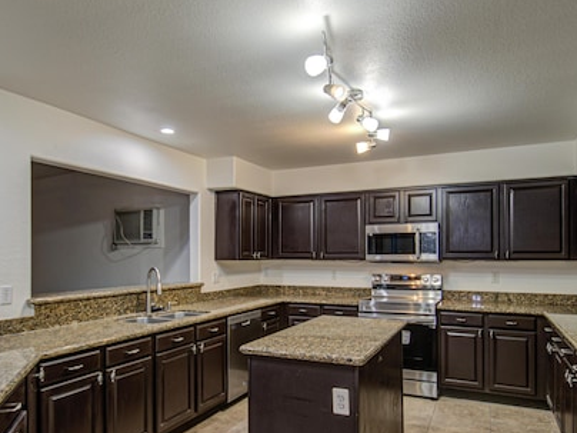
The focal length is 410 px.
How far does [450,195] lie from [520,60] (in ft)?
7.20

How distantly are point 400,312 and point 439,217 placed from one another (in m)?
1.10

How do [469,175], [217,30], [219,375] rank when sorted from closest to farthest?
[217,30] → [219,375] → [469,175]

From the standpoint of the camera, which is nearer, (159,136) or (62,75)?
(62,75)

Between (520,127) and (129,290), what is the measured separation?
3.74m

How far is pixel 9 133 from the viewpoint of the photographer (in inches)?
108

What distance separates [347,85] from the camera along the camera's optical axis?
8.86 feet

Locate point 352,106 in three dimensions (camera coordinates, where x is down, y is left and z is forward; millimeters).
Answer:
(-817, -473, 3114)

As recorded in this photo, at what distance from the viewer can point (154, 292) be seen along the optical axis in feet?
12.7

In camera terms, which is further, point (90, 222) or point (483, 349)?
point (90, 222)

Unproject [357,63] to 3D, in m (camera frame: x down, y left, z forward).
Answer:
(-0.87, -0.40, 2.40)

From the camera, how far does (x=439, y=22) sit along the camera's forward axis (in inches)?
77.8

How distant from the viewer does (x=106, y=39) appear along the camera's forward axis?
209cm

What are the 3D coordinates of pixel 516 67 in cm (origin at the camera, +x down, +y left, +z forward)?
(-87, -134, 247)

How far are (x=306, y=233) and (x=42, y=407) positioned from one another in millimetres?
3410

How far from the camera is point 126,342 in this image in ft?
9.10

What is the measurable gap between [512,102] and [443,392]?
9.32ft

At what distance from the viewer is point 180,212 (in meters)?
4.77

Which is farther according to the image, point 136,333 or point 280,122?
point 280,122

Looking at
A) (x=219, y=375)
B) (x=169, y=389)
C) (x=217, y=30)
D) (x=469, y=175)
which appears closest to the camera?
(x=217, y=30)

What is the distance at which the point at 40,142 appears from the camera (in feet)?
9.63

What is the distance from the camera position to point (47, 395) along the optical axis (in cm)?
227

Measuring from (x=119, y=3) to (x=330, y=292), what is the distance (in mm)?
4084
